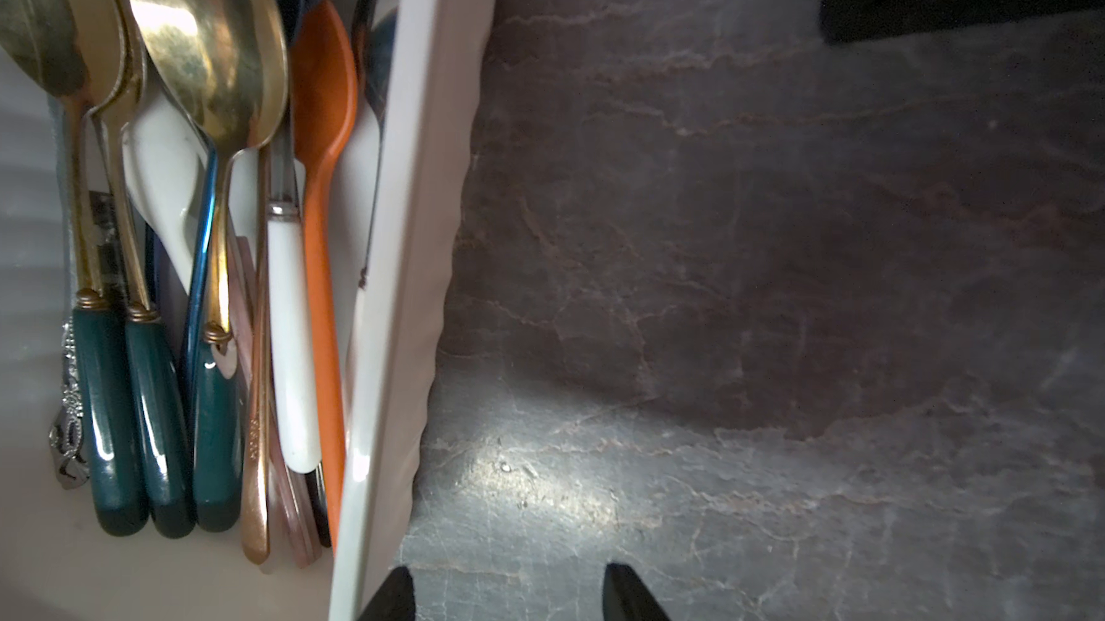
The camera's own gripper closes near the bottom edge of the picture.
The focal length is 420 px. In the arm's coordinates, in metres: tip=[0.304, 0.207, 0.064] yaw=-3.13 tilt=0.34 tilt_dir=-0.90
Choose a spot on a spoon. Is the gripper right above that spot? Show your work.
Spoon: pixel (213, 36)
Where the gripper would land: (544, 481)
Error right in the image ≈ -0.080 m
Error up in the image ≈ 0.121 m
Image right, in the arm's axes = (cos(yaw), sin(yaw)) = (cos(-3.13), sin(-3.13)) = (-1.000, -0.012)
Image up, in the arm's axes = (-sin(yaw), cos(yaw)) = (0.012, -1.000)
Move = error right × image right + error up × image up = -0.080 × (-1.000, -0.012) + 0.121 × (0.012, -1.000) = (0.081, -0.120) m
Target = tip + move = (0.304, 0.207) + (0.081, -0.120) = (0.385, 0.087) m
Length of the move = √(0.081² + (-0.120)²) = 0.145 m
Lined up (within 0.02 m)? 0.145 ≥ 0.02, so no
